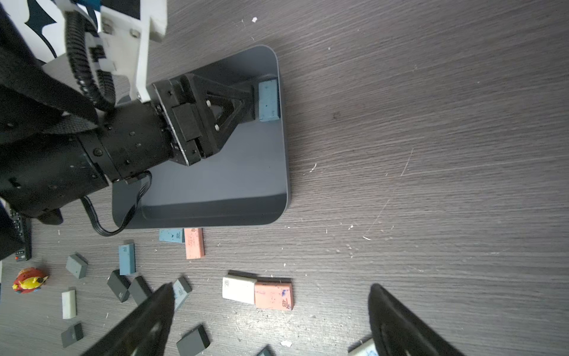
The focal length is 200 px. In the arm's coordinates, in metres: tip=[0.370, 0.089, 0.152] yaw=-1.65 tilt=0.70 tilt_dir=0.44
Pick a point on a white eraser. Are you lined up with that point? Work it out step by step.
White eraser: pixel (238, 289)
Going straight down, the gripper lands at: (325, 243)
Error right in the picture ≈ -0.108 m
Error up in the picture ≈ -0.059 m
Picture right, in the arm's axes = (cos(yaw), sin(yaw)) = (cos(-1.65), sin(-1.65)) = (-0.079, -0.997)
Picture up, in the arm's axes = (-sin(yaw), cos(yaw)) = (0.997, -0.079)
Move = error right · picture right + error up · picture up = -0.108 · (-0.079, -0.997) + (-0.059) · (0.997, -0.079) = (-0.050, 0.112) m
Goal = tip + move = (0.370, 0.089) + (-0.050, 0.112) = (0.320, 0.201) m
Length of the move = √((-0.050)² + 0.112²) = 0.123 m
Lined up (within 0.02 m)? 0.123 ≥ 0.02, so no
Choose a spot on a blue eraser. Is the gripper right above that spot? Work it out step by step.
Blue eraser: pixel (127, 267)
Going straight down, the gripper lands at: (325, 243)
Error right in the picture ≈ -0.311 m
Error up in the picture ≈ -0.055 m
Picture right, in the arm's axes = (cos(yaw), sin(yaw)) = (cos(-1.65), sin(-1.65)) = (-0.079, -0.997)
Picture up, in the arm's axes = (-sin(yaw), cos(yaw)) = (0.997, -0.079)
Move = error right · picture right + error up · picture up = -0.311 · (-0.079, -0.997) + (-0.055) · (0.997, -0.079) = (-0.030, 0.314) m
Goal = tip + move = (0.370, 0.089) + (-0.030, 0.314) = (0.340, 0.403) m
Length of the move = √((-0.030)² + 0.314²) = 0.315 m
Lined up (within 0.02 m)? 0.315 ≥ 0.02, so no
